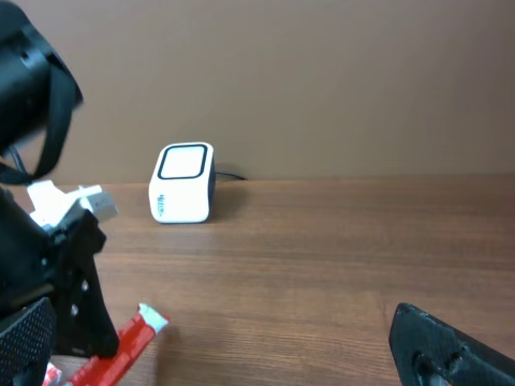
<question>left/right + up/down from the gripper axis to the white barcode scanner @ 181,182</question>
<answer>63 millimetres to the left and 129 millimetres down</answer>
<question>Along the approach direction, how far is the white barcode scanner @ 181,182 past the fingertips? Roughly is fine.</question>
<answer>397 millimetres</answer>
